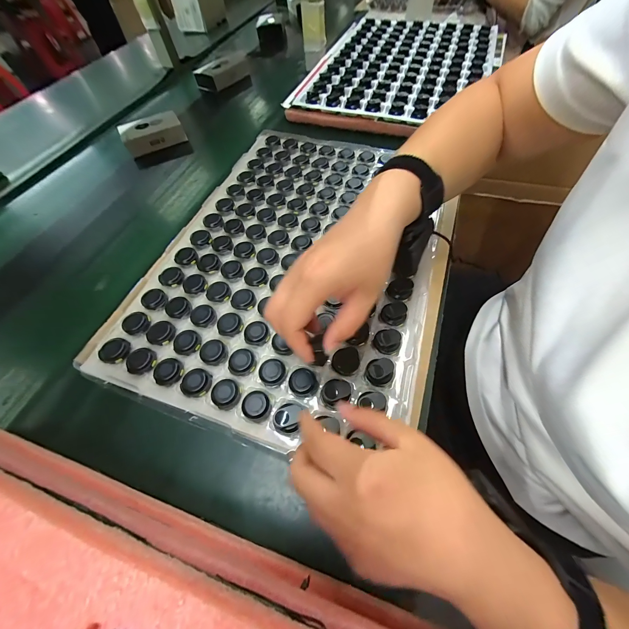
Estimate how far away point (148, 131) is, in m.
0.563
